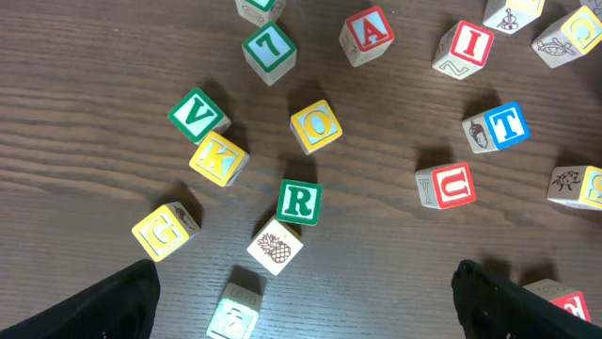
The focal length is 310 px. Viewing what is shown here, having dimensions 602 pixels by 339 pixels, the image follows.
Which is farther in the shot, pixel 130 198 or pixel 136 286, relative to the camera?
pixel 130 198

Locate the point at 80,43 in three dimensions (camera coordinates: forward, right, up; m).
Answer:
(0.245, -0.181, 0.102)

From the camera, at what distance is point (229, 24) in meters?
0.253

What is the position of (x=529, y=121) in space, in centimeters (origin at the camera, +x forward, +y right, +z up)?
(26.6, 19.9, 4.2)

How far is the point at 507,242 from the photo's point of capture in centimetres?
26.1

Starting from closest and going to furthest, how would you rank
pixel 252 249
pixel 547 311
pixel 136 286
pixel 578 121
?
pixel 547 311, pixel 136 286, pixel 252 249, pixel 578 121

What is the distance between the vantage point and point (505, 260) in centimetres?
26.0

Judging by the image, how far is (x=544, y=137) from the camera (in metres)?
0.266

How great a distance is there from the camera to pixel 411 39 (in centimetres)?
26.2

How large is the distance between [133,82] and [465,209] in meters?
0.296

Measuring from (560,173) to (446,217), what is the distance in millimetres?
104

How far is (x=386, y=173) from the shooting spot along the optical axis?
0.841ft

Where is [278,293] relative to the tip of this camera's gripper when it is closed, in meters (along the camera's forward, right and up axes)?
(0.152, -0.019, -0.066)

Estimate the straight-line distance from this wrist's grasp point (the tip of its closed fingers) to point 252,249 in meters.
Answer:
0.129

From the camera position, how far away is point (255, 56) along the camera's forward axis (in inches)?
8.80

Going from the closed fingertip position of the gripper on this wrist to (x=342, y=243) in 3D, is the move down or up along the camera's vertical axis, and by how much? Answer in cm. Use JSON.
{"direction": "down", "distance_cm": 2.7}

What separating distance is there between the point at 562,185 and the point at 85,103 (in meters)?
0.398

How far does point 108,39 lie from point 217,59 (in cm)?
9.0

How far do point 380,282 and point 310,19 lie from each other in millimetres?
228

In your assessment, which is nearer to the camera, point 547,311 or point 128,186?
point 547,311

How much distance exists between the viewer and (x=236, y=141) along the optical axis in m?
0.250

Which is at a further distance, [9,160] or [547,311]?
[9,160]

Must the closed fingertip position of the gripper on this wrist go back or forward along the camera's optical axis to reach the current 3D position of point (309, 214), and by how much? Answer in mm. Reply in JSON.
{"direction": "forward", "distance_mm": 126}

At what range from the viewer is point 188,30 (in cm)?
25.1

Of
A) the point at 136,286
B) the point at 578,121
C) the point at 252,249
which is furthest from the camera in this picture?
the point at 578,121

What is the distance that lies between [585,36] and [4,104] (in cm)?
46.3

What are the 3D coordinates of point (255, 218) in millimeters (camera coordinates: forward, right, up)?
(249, -39, -40)
